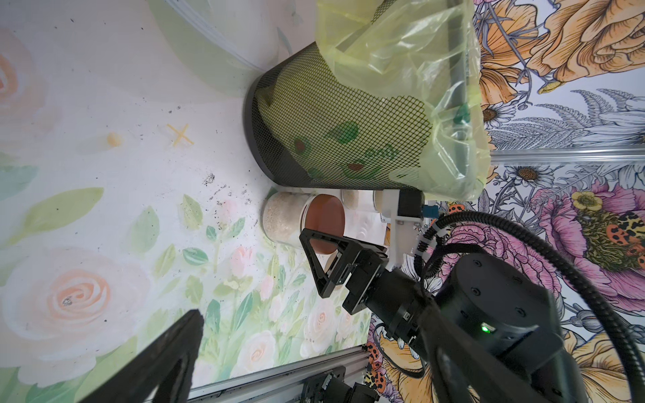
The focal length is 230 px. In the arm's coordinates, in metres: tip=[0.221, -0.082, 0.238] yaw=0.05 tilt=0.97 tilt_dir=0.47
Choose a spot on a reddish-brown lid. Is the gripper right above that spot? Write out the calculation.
Reddish-brown lid: at (326, 213)
Where the gripper would land: (136, 229)
Error right in the image ~ 0.193 m
Error up in the image ~ -0.004 m
Image right, in the arm's axes = (cos(yaw), sin(yaw)) = (cos(0.05), sin(0.05)) = (0.999, 0.050)
Image up, in the arm's axes = (-sin(yaw), cos(yaw)) = (-0.050, 0.999)
Move = error right * image right + error up * image up = 0.193 * (0.999, 0.050) + (-0.004) * (-0.050, 0.999) = (0.193, 0.006) m
New position = tip + move = (0.221, -0.082) + (0.193, 0.006) = (0.414, -0.076) m
Length of the move = sqrt(0.193**2 + 0.006**2) = 0.193 m
Lined up (within 0.02 m)? 0.193 >= 0.02, so no
